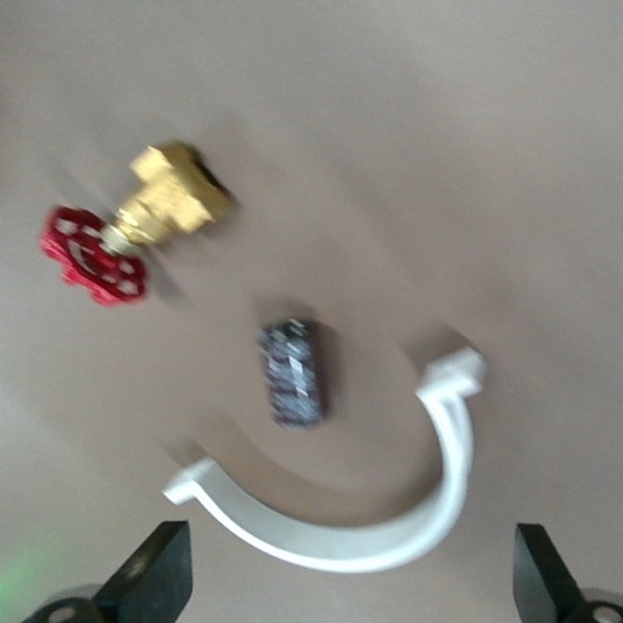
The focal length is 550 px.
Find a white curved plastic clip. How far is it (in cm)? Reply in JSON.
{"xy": [384, 545], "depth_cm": 30.2}
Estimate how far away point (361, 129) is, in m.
0.221
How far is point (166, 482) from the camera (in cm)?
34.8
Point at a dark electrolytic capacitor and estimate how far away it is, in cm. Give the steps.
Pixel: (289, 343)
Opposite edges: (288, 321), (296, 428)
Size in pixels = √((296 - 288)² + (428 - 321)²) = 107 px
Actual size ≈ 5.2 cm
Distance from the camera = focal length × actual size / size in pixels = 550 × 5.2 / 107 = 26.7 cm
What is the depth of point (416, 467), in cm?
29.5
